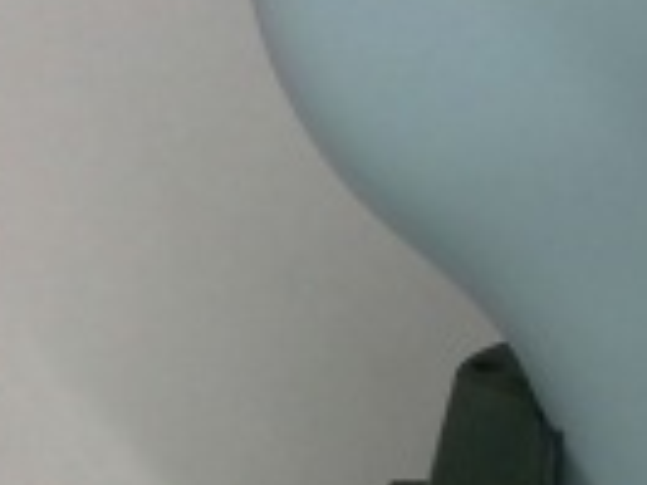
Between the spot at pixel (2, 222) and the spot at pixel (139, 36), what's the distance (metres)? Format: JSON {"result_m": 0.038}
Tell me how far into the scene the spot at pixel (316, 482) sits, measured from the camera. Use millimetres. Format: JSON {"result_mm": 156}
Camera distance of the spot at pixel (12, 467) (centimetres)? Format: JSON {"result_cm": 16.6}
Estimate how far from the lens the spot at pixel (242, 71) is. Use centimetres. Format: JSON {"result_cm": 18.5}
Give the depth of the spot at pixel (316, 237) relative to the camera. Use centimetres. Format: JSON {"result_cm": 17.1}
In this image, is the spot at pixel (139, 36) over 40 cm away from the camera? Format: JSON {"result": false}
